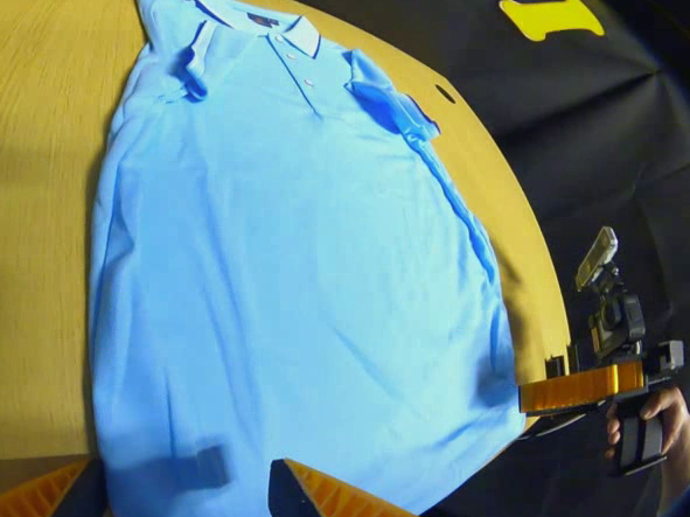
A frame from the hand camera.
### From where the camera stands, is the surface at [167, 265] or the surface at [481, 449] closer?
The surface at [167, 265]

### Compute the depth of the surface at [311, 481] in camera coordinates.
11.3 centimeters

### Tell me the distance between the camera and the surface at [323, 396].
17.9 centimeters

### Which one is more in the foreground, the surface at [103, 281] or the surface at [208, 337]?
The surface at [103, 281]

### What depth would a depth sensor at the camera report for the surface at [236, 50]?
27.2 centimeters

